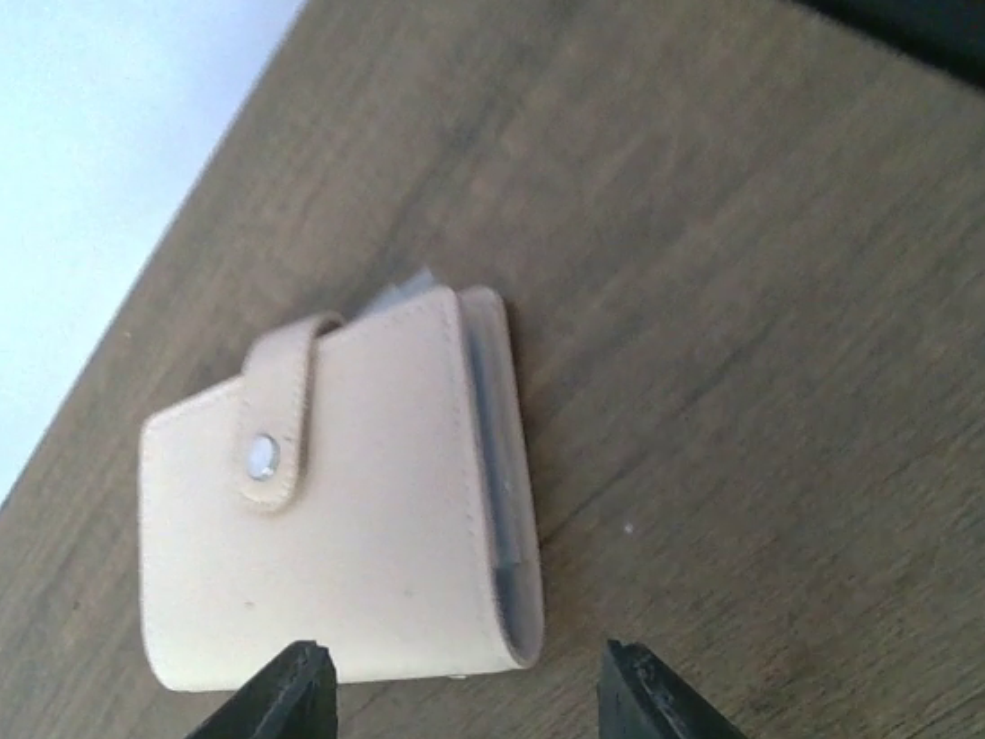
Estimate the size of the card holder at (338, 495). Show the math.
Real span ≈ 8.1 cm
Edges: (321, 315), (347, 680)
Span in the image = √((347 - 321)² + (680 - 315)²) = 366 px
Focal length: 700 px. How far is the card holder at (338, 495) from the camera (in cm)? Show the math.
Depth = focal length · real span / span in the image = 700 · 8.1 / 366 = 15.5 cm
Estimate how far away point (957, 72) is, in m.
0.109
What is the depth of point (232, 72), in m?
0.214
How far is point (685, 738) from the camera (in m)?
0.067
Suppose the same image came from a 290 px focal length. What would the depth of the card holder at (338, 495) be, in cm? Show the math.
Depth = focal length · real span / span in the image = 290 · 8.1 / 366 = 6.4 cm
